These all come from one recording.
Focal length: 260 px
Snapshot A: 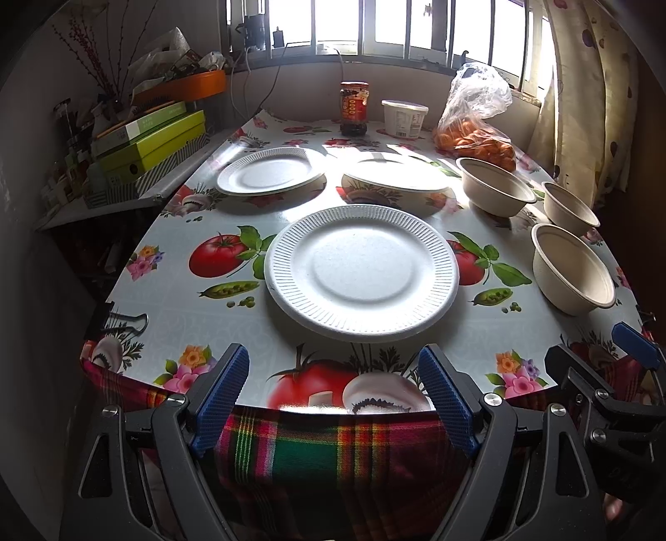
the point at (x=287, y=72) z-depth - 581 mm
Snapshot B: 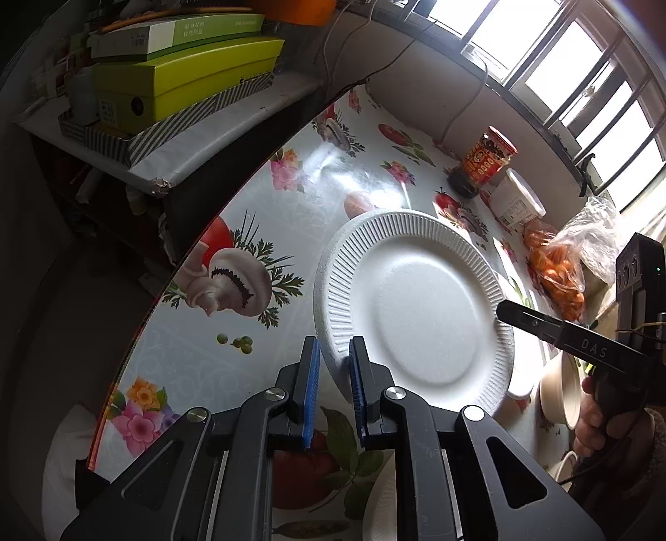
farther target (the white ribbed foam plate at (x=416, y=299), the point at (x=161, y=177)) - The point at (x=161, y=177)
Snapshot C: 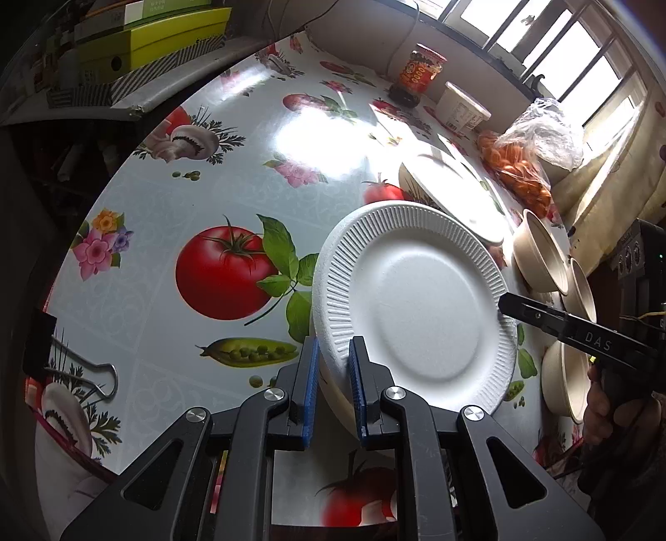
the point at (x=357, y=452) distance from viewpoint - 132 mm
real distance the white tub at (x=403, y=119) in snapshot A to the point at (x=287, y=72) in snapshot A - 402 mm
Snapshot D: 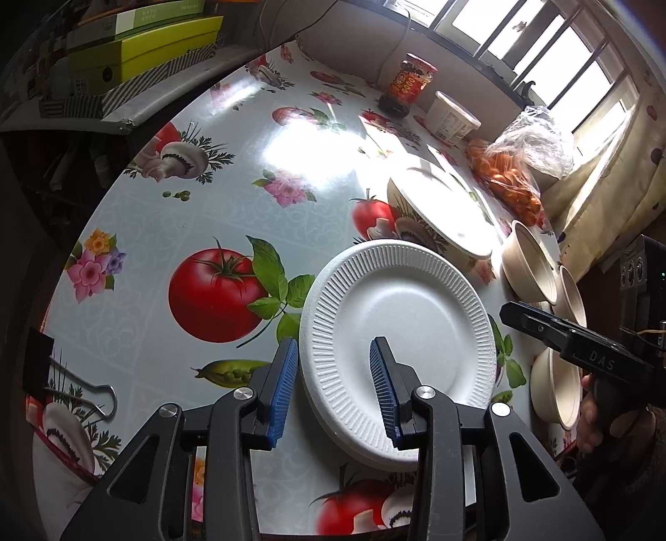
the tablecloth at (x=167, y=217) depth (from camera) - 165 mm
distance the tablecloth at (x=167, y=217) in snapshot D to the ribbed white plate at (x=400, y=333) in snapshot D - 199 mm
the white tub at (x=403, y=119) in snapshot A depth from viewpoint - 506 mm
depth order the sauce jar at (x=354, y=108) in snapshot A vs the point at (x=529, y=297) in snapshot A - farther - The sauce jar at (x=354, y=108) in snapshot A
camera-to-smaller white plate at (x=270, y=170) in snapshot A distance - 381 mm
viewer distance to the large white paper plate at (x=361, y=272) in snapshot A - 229 mm
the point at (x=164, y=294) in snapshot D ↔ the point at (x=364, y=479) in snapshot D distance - 182 mm
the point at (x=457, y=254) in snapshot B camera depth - 198 mm
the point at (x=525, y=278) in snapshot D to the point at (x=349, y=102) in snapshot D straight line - 393 mm
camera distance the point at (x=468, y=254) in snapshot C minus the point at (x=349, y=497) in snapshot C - 82 mm
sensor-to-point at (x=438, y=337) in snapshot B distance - 165 mm
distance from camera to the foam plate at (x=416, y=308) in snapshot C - 168 mm
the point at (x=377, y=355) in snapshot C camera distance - 143 mm
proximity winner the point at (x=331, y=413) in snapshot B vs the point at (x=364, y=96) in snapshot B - The point at (x=331, y=413) in snapshot B
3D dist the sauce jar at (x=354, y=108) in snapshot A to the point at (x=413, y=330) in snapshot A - 532 mm
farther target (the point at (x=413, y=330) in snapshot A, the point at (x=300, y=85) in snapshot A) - The point at (x=300, y=85) in snapshot A
